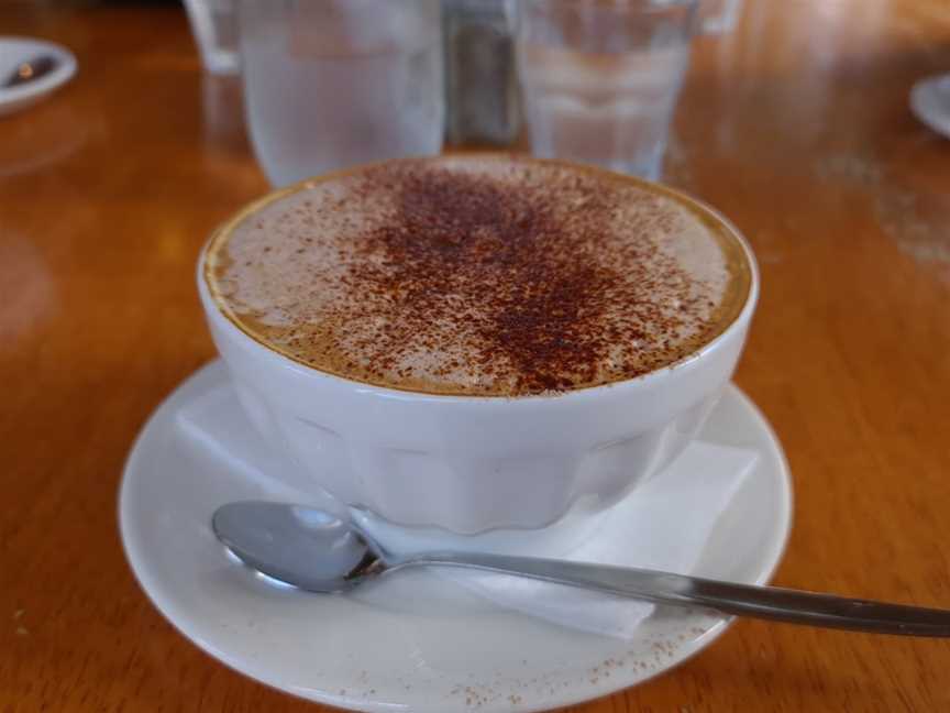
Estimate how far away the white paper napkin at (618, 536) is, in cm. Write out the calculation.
Endpoints: (481, 598), (757, 455)
True size ≈ 7.0 cm
Size in pixels = √((757 - 481)² + (598 - 455)²) = 311 px
Focal length ≈ 780 px
Depth = focal length · true size / size in pixels = 780 · 7.0 / 311 = 17.6 cm
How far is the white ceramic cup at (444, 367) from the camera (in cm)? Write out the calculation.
Endpoints: (197, 293), (758, 293)
True size ≈ 10.9 cm
Size in pixels = 758 - 197 = 561 px
Depth = focal length · true size / size in pixels = 780 · 10.9 / 561 = 15.2 cm
